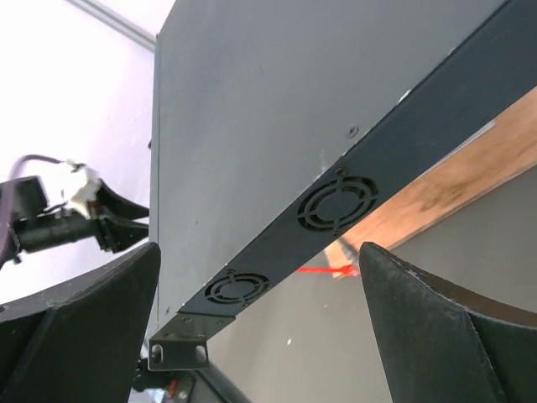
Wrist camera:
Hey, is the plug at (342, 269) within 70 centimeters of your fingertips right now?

yep

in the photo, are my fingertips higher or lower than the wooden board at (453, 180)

lower

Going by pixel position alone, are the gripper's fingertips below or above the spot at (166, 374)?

above

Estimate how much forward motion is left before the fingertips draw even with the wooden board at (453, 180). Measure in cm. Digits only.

19.2

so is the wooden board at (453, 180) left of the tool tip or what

nope

